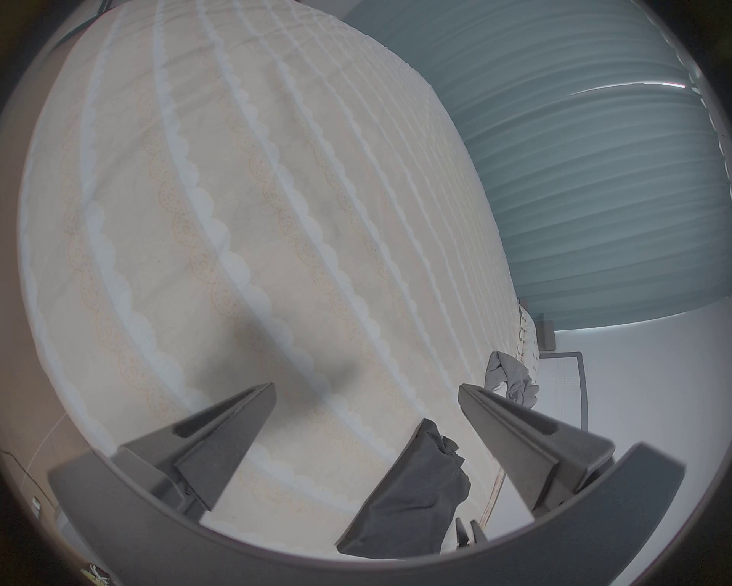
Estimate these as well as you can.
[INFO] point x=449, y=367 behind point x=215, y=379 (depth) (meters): 0.213
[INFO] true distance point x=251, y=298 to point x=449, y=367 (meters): 0.322
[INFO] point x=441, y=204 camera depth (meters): 0.391
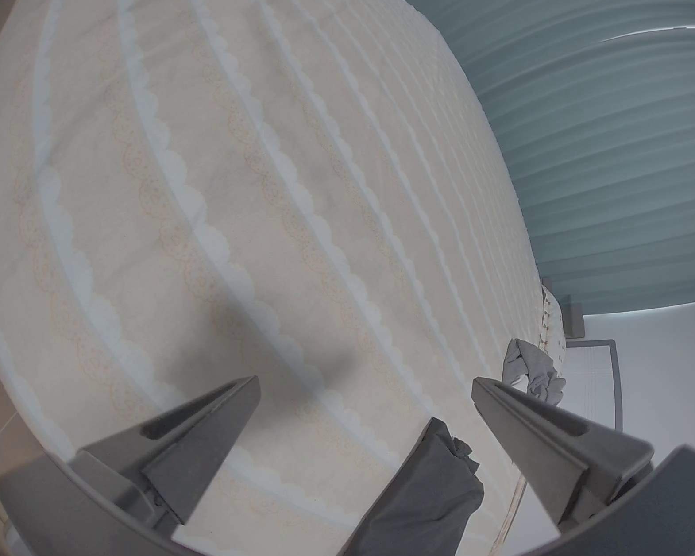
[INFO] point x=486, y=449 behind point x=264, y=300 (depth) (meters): 0.221
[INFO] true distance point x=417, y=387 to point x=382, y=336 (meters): 0.087
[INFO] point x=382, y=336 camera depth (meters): 0.212
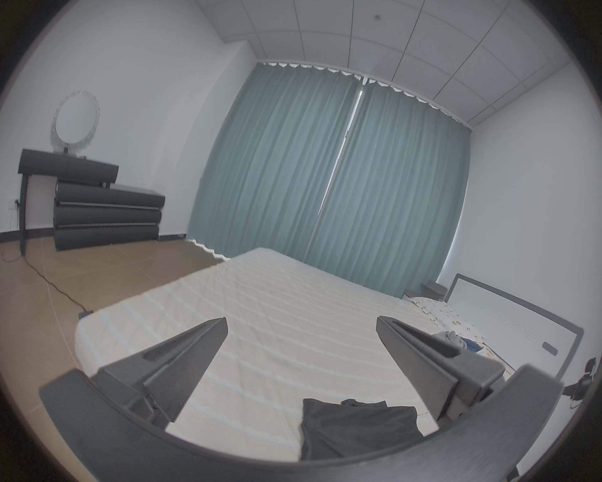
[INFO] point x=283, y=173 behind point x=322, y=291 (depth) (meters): 0.776
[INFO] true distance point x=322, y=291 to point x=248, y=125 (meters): 2.133
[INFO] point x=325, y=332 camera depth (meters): 0.585
